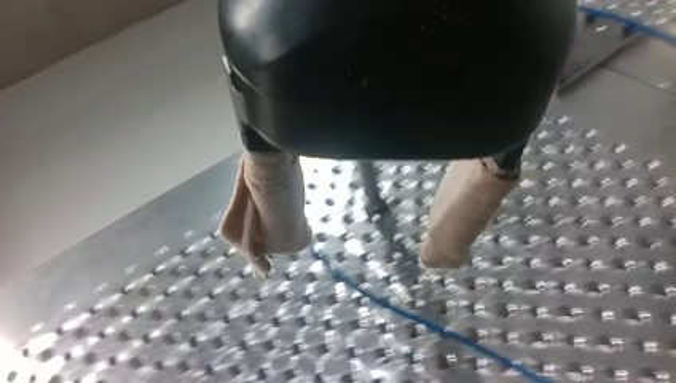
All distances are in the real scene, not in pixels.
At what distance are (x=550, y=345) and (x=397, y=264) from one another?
8.4 cm

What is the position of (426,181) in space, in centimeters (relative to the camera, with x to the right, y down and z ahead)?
(5.1, -1.6, 30.0)

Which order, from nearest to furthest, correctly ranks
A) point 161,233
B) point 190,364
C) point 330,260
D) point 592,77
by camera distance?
point 190,364 < point 330,260 < point 161,233 < point 592,77

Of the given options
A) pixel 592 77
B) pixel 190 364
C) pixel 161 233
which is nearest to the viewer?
pixel 190 364

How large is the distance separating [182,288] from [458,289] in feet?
0.507

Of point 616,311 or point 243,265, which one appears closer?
point 616,311

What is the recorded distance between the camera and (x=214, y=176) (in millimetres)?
340

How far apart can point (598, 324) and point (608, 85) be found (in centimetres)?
18.4

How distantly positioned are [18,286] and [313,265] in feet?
0.625

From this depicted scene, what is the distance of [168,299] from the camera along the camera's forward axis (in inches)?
10.86

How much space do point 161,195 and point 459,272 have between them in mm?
209

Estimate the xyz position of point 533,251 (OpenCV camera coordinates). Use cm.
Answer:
(9.8, 2.3, 25.2)

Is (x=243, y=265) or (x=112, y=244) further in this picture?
(x=112, y=244)

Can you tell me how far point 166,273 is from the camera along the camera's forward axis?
0.948ft

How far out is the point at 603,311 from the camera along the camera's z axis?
0.223 meters

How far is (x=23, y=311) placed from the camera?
28.9 cm

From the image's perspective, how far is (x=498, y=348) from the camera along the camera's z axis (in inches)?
8.70

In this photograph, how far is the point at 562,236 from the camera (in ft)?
0.836

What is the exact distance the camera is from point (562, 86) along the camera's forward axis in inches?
13.10

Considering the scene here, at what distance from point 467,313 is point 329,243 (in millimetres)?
88

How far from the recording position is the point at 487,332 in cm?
22.7

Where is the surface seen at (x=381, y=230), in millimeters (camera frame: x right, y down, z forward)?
(22, 14, 280)

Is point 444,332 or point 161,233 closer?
point 444,332
